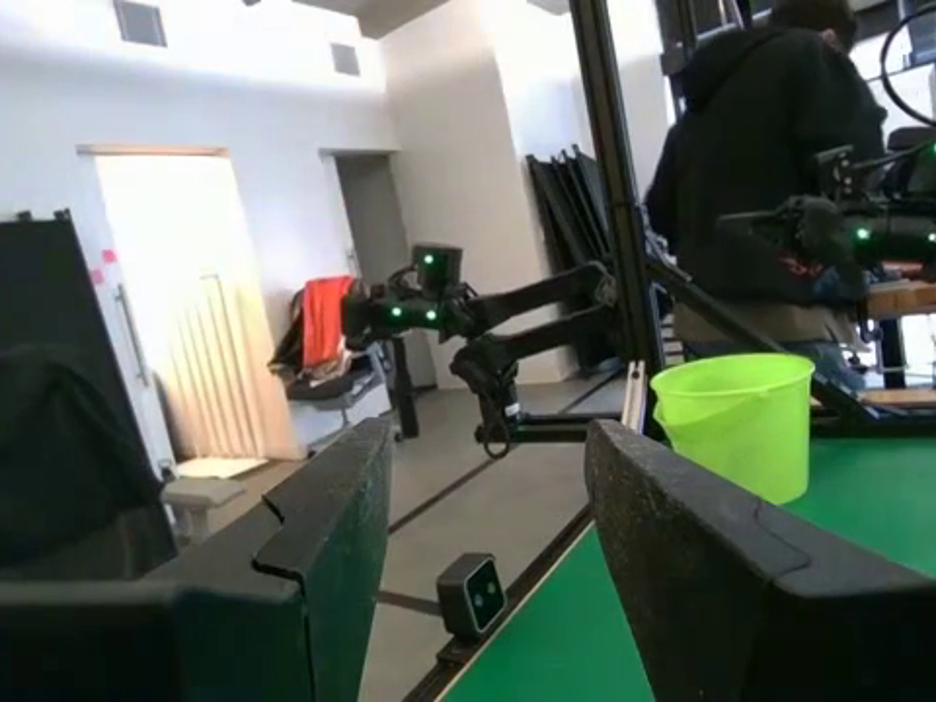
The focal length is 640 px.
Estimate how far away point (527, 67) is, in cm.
506.3
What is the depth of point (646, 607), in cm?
8.4
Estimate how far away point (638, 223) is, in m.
0.77
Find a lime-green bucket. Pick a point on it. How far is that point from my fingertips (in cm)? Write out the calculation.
Where the fingertips would meet: at (507, 457), depth ≈ 10.9 cm
Lime-green bucket: at (732, 398), depth ≈ 54.3 cm
Forward = object depth - fingertip depth = 54.3 - 10.9 = 43.4 cm
Right of the fingertips ≈ 23.5 cm
Down from the fingertips ≈ 2.4 cm
Distance = √(forward² + right² + down²) = √(43.4² + 23.5² + 2.4²) = 49.4 cm
